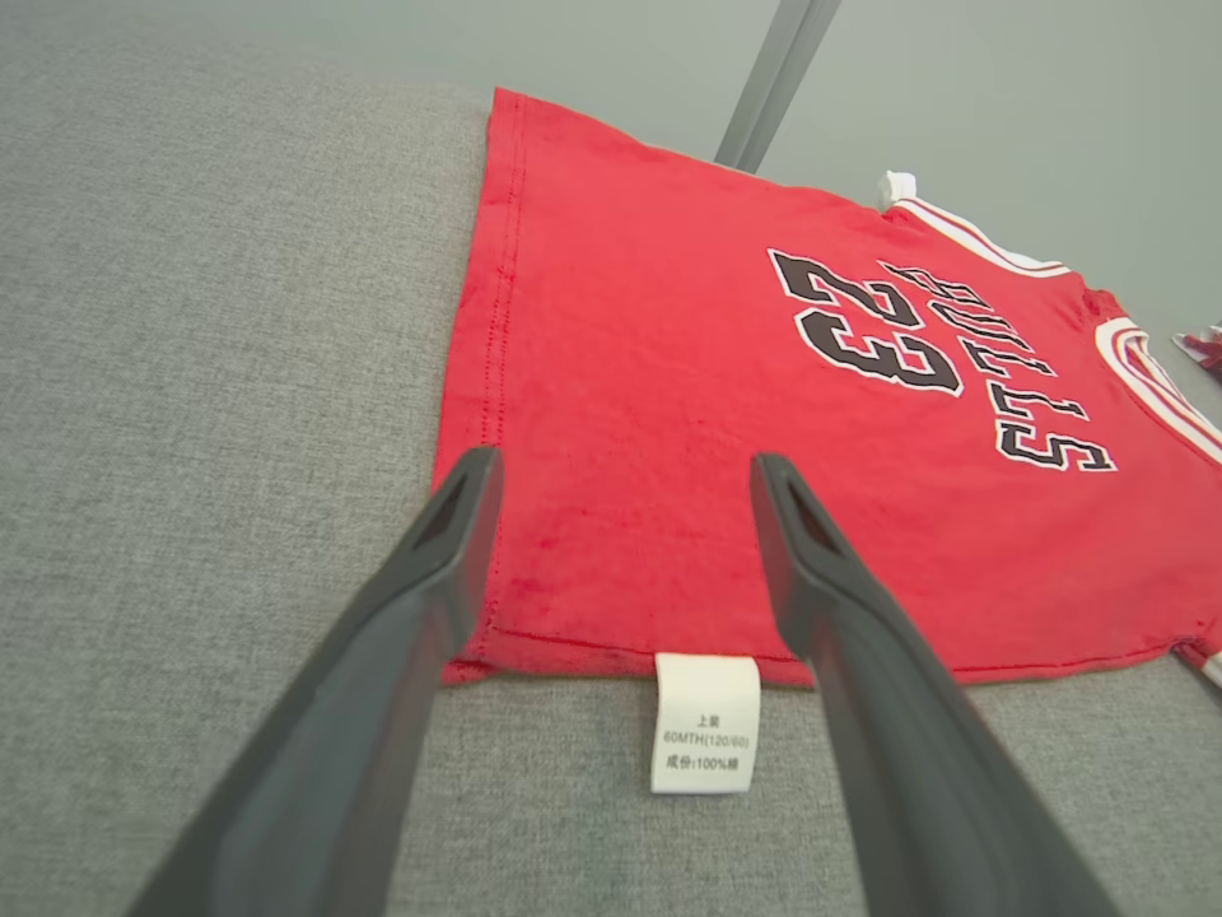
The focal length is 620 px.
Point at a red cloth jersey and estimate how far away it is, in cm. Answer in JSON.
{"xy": [712, 316], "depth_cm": 25.0}
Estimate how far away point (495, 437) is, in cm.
17.8
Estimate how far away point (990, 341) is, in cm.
31.4
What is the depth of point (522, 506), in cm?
16.2
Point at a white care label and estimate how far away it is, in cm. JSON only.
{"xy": [705, 736], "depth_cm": 14.0}
